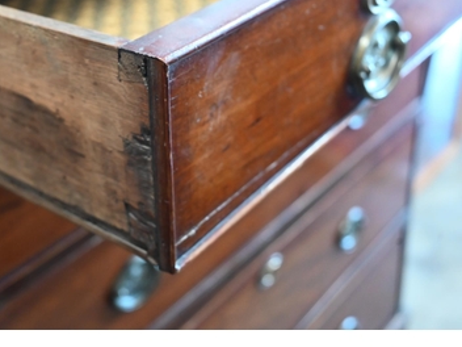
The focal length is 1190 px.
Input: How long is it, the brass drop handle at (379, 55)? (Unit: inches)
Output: ~2.5 inches
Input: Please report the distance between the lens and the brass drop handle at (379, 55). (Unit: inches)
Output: ~32.9 inches
